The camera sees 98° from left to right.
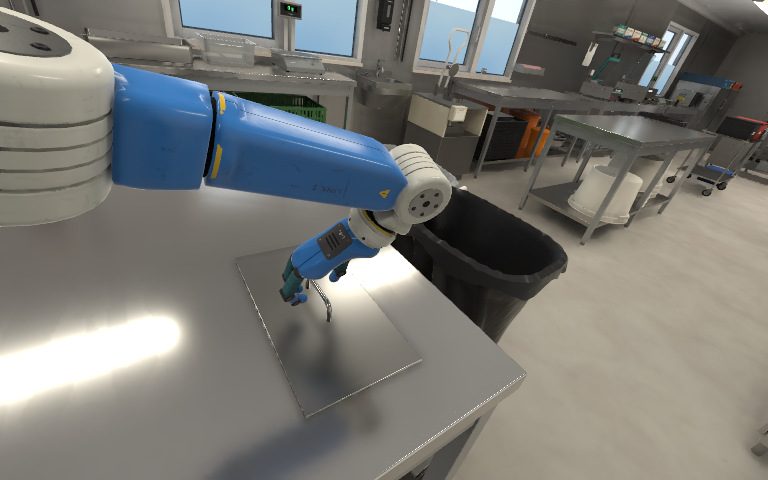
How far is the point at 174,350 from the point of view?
42.8 cm

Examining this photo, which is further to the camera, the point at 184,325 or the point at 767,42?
the point at 767,42

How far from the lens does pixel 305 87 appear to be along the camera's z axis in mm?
2373

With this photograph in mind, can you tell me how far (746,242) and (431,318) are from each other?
4792 millimetres

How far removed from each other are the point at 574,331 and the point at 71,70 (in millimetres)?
2246

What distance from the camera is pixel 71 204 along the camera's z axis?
0.198 metres

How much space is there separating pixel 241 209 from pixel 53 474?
1.697 ft

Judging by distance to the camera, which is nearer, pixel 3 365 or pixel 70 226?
pixel 3 365

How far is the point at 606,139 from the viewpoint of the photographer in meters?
2.552

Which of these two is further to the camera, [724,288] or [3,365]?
[724,288]

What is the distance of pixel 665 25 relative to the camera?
226.71 inches

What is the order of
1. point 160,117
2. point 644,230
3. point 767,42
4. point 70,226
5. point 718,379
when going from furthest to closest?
point 767,42, point 644,230, point 718,379, point 70,226, point 160,117

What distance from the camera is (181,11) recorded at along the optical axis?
2276mm

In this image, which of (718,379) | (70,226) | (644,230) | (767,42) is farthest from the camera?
(767,42)

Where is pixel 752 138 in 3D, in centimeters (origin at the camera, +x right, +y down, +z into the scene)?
(503.3, -138.6, 456.8)

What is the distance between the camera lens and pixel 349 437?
374 mm

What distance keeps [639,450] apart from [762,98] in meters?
10.824

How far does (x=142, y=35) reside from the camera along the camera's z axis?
208.1cm

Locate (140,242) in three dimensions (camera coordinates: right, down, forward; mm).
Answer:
(-431, 4, 592)

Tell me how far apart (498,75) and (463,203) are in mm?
3980

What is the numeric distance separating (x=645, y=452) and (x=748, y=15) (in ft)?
28.765

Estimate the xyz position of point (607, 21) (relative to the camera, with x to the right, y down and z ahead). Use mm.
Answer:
(3212, -3140, 4807)

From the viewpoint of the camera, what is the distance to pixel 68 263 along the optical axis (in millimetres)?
523
